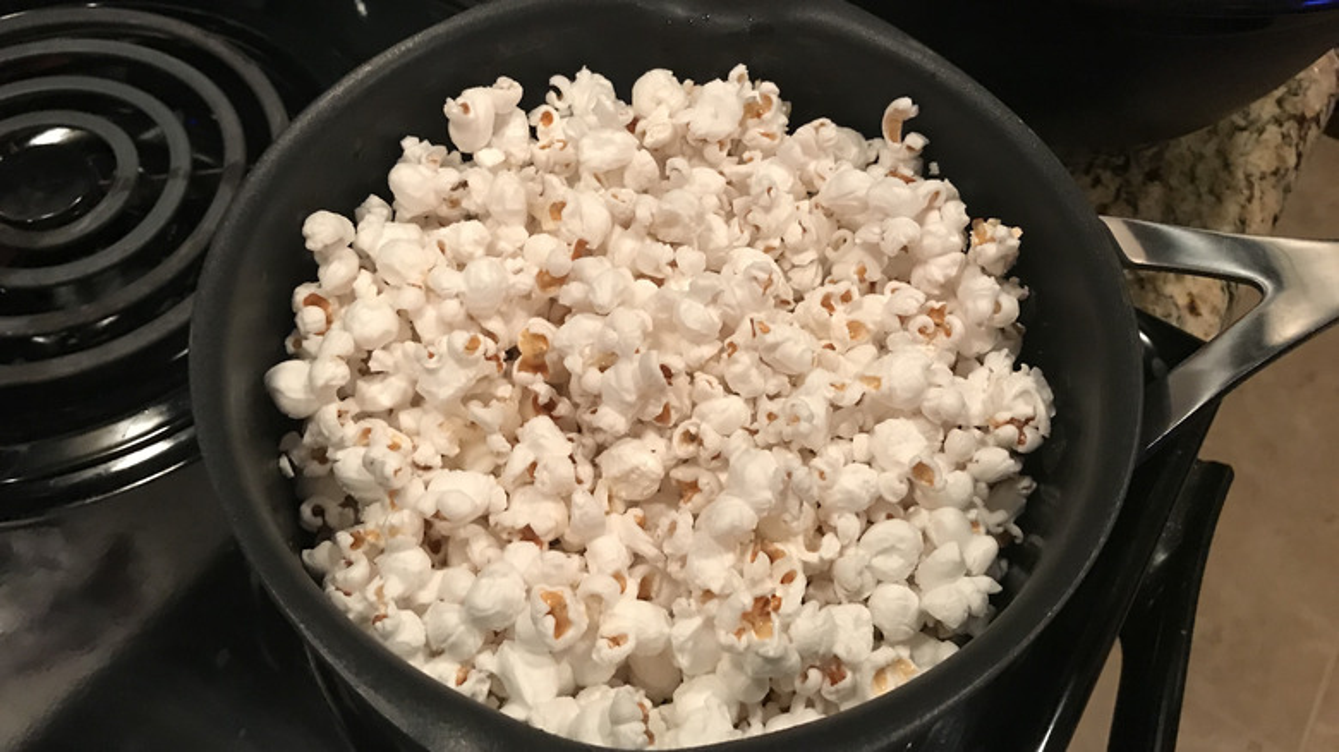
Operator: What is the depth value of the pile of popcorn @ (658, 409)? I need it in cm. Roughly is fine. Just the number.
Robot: 39
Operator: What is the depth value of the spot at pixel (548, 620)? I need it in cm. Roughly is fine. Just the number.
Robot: 36
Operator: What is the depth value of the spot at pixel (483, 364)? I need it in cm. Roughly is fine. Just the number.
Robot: 39
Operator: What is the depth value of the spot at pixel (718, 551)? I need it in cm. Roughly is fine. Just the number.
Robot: 38
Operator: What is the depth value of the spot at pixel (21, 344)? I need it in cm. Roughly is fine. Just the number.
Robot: 43
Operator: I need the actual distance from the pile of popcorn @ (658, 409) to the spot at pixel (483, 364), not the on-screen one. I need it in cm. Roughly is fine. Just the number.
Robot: 4
